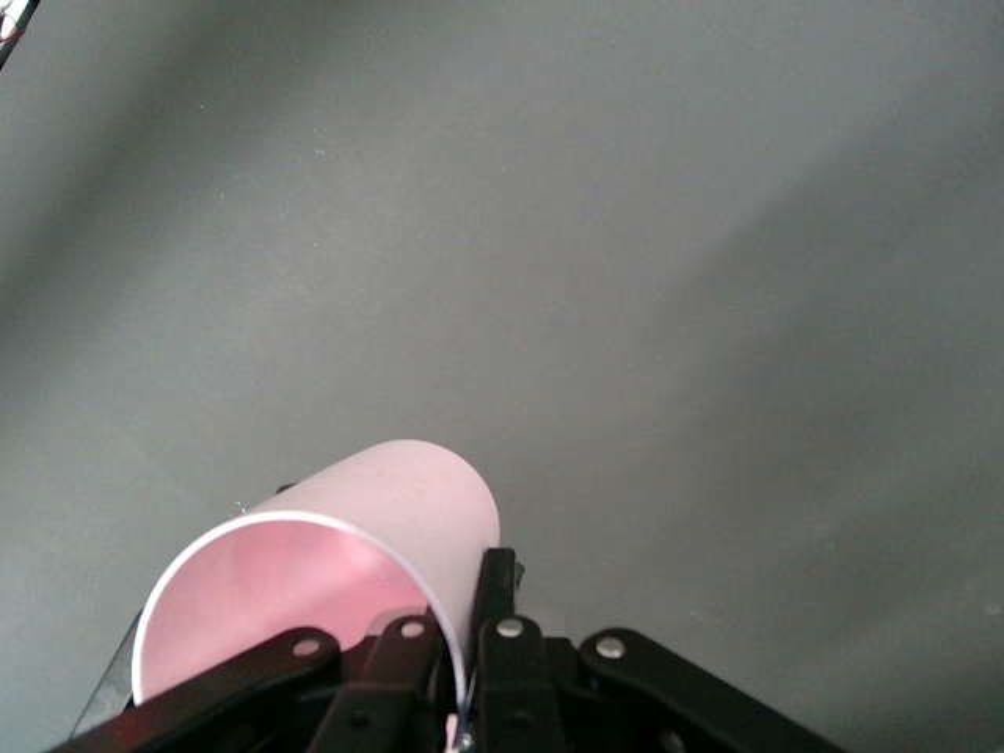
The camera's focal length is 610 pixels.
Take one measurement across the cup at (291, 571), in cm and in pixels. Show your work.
True span ≈ 7.0 cm
Edge pixels: (164, 573), (479, 570)
Span in pixels = √((479 - 164)² + (573 - 570)²) = 315 px
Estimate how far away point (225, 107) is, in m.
0.52
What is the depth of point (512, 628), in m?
0.12
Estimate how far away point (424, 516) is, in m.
0.14
